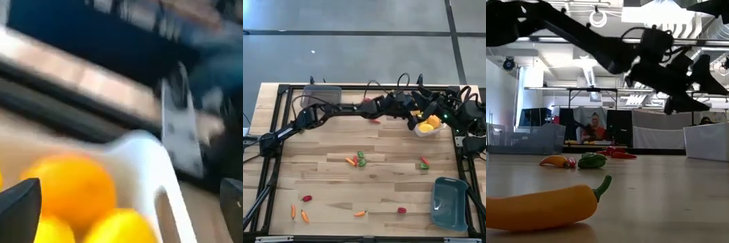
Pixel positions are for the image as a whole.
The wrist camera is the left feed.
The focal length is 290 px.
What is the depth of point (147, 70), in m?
1.334
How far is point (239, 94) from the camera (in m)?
0.321
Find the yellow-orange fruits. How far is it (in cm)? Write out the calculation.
Position in the image: (75, 187)
Edges: (57, 154), (91, 225)
Apparent size = √((91 - 57)² + (225 - 154)²) = 79 px
True size ≈ 5.8 cm
Distance from the camera = focal length × true size / apparent size = 290 × 5.8 / 79 = 21.3 cm
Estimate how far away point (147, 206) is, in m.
0.222
